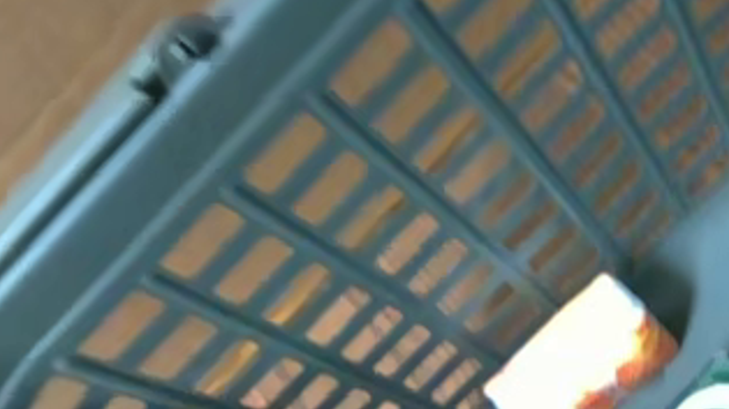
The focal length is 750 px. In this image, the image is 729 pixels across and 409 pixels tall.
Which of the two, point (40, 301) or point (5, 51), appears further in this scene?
point (5, 51)

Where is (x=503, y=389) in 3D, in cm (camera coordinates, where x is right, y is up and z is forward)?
(5.9, -7.8, 31.5)

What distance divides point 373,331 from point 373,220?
5.5 centimetres

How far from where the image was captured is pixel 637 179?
1.015 feet

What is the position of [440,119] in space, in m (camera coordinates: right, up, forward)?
(0.025, 0.027, 0.240)

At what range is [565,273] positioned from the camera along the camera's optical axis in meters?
0.324

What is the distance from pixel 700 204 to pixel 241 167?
8.96 inches

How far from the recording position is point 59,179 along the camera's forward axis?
195 millimetres

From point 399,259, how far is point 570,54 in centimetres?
9.2

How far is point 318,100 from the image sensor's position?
0.699ft

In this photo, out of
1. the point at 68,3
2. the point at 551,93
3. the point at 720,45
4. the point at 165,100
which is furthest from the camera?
the point at 68,3

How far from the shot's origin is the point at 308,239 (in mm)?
242

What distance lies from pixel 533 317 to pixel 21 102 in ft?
0.782

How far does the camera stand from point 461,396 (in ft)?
1.126

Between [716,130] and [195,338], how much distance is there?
0.229 meters

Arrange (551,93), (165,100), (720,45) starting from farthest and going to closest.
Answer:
(720,45) > (551,93) > (165,100)

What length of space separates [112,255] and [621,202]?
0.206 meters

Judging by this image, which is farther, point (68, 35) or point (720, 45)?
point (68, 35)

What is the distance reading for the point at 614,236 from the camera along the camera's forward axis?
325 mm

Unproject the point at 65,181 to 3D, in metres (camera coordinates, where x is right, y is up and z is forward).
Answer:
(-0.077, 0.006, 0.195)

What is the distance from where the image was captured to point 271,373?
270 mm

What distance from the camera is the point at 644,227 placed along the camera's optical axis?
331 millimetres

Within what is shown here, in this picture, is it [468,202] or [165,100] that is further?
[468,202]
